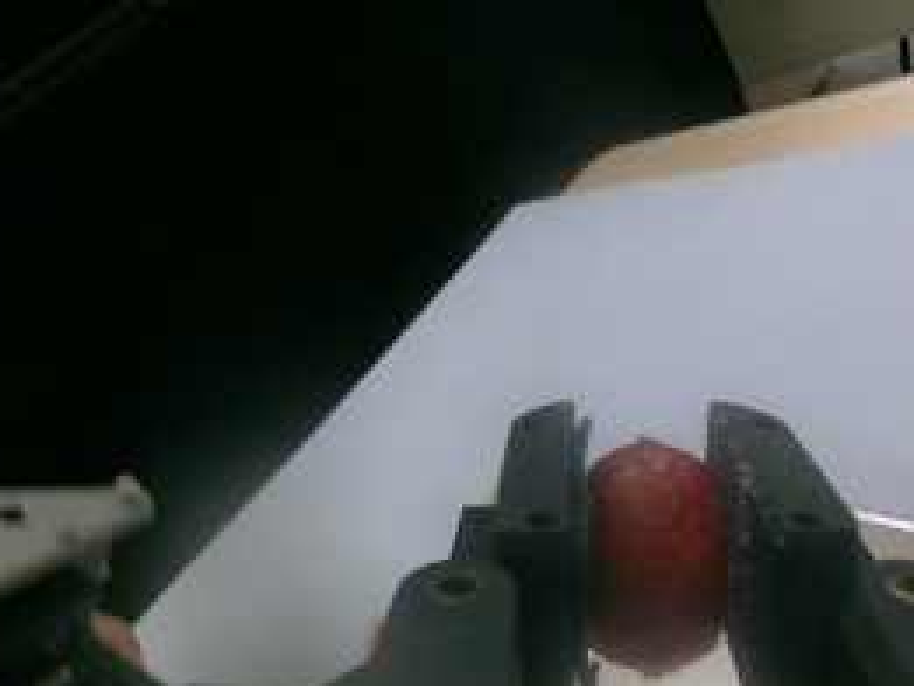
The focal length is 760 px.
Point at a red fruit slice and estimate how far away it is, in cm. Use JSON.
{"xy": [649, 554], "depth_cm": 9.0}
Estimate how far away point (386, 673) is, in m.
0.06
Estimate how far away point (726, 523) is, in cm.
9.2
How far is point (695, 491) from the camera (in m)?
0.10
